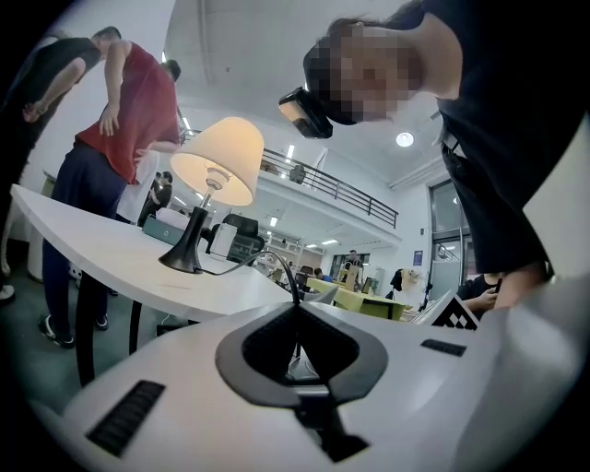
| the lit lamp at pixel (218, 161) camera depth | 0.20 metres |
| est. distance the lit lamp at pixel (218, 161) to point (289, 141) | 5.21 metres |
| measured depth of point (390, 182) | 4.63 metres |
